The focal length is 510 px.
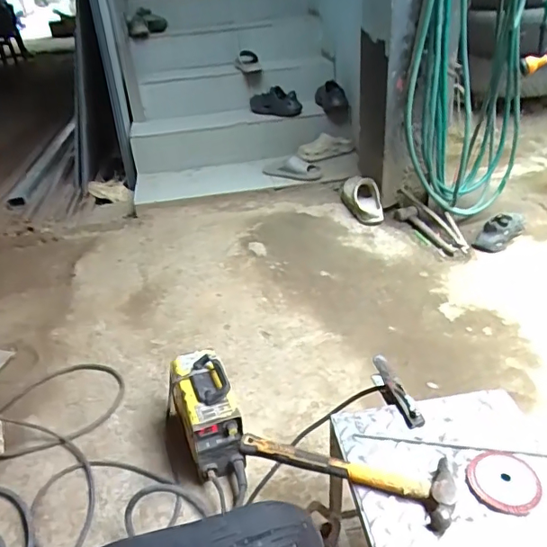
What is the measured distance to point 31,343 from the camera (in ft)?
4.787

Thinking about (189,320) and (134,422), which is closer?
(134,422)

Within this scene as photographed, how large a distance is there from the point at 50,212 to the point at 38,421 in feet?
3.798

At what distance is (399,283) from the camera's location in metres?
1.666

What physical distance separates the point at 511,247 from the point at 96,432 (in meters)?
1.510

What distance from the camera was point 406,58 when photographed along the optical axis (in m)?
1.846

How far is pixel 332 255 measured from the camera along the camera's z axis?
6.012ft

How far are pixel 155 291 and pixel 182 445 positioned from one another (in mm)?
621

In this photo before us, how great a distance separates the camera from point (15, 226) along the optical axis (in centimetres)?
206.2

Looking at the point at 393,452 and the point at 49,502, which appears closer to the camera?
the point at 393,452

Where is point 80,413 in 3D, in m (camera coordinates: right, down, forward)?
(-0.480, 0.348, 1.260)

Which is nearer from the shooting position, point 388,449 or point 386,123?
point 388,449

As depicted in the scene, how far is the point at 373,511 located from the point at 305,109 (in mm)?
2345

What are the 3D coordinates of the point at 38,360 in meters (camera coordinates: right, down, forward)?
(-0.652, 0.241, 1.405)

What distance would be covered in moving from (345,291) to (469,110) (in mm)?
1000

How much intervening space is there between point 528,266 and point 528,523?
125.6cm

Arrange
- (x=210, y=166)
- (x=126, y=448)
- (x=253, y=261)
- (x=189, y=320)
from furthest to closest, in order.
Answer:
(x=210, y=166) → (x=253, y=261) → (x=189, y=320) → (x=126, y=448)

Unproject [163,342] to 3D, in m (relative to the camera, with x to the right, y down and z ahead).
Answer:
(-0.313, 0.195, 1.438)

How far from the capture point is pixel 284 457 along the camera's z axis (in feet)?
2.487

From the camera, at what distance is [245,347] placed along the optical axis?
4.749 ft

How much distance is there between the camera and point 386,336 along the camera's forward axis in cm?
147.2

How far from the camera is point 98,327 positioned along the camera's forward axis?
1.526 m

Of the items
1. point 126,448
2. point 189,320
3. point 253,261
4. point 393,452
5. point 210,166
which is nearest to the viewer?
point 393,452
